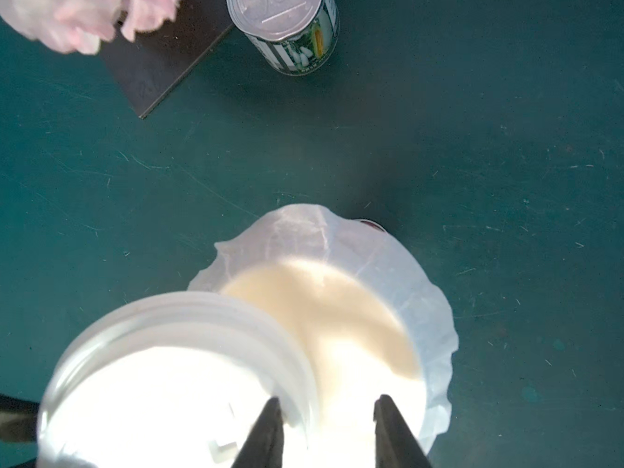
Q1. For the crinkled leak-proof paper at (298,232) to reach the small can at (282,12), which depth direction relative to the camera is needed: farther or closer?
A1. Farther

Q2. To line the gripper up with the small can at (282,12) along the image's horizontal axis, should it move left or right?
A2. Left

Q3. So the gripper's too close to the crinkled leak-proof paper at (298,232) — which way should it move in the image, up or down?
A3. Down

